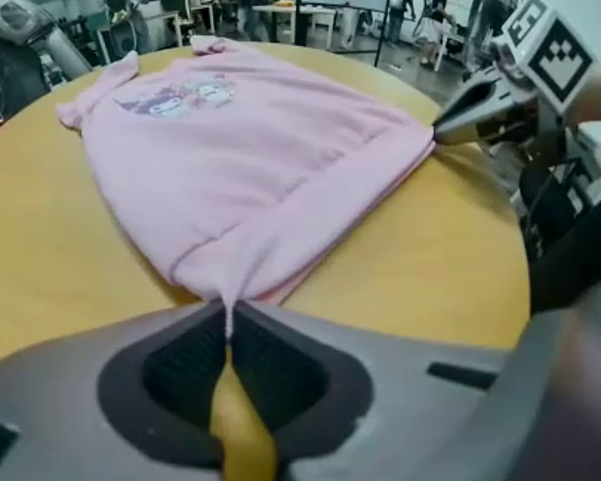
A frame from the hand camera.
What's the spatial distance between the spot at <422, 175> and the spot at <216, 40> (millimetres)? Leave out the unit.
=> 571
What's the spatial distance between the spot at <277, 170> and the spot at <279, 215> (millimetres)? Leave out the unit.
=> 47
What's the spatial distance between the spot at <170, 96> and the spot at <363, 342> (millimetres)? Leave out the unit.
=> 338
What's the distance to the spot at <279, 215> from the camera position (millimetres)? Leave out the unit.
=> 157
